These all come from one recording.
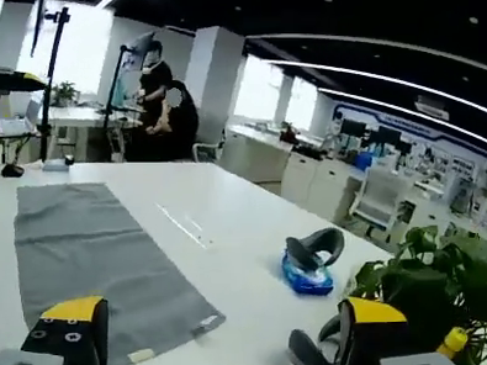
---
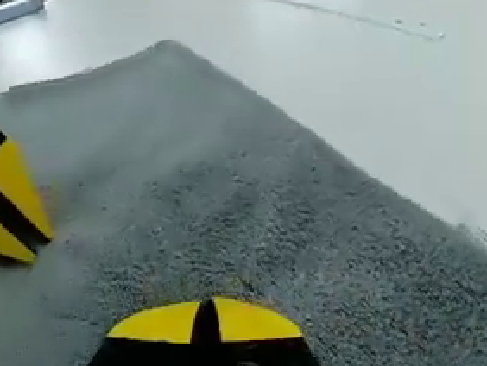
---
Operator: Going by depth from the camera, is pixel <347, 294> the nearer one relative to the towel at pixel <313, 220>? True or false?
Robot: true
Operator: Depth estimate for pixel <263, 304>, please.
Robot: 0.13 metres
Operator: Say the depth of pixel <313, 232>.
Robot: 0.15 metres
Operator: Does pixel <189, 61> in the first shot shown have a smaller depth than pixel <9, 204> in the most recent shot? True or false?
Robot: false
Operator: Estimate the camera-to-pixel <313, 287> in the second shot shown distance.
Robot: 0.13 metres
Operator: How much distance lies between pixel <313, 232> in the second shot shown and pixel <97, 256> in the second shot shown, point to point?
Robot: 0.09 metres
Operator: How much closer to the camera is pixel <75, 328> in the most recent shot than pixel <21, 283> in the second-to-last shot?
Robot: 0.20 metres
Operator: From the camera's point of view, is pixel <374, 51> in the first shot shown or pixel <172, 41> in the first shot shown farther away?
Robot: pixel <172, 41> in the first shot shown
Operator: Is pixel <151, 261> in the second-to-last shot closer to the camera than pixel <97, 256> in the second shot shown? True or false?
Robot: false
